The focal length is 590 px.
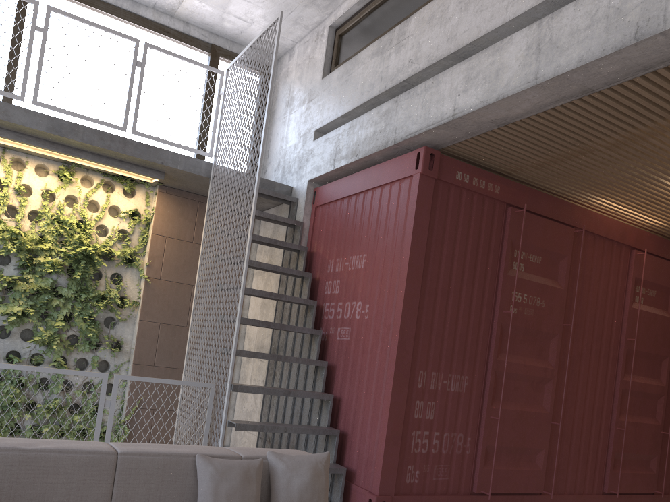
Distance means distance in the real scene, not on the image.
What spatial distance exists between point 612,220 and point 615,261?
1.44 feet

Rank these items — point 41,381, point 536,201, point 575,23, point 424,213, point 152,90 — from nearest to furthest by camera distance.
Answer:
point 575,23 < point 424,213 < point 536,201 < point 41,381 < point 152,90

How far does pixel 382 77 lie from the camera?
18.7 ft

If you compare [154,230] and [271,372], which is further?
[154,230]

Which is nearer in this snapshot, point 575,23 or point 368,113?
point 575,23

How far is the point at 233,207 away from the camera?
5.58 metres

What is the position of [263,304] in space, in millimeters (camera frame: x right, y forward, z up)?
(-853, 7037, -634)

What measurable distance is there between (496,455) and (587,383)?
1.42 meters

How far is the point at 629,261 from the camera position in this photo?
6.43 metres

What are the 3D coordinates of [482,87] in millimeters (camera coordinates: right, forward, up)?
(1043, 4413, 1142)

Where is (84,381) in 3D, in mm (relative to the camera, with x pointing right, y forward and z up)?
(-2822, 6503, -1461)

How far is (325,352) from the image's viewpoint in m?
5.77

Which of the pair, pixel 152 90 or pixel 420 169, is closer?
pixel 420 169

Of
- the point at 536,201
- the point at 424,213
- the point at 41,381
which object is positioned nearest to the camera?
the point at 424,213

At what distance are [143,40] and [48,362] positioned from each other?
3.85 m

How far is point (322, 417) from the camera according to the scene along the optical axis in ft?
17.5

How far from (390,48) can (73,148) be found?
3213mm

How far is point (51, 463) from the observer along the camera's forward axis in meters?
2.49

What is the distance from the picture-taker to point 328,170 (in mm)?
6259

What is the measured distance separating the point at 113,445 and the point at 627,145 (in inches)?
165

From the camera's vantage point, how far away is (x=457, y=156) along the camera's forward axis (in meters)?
5.35

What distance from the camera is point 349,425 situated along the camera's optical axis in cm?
514

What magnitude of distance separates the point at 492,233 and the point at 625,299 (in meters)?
2.05
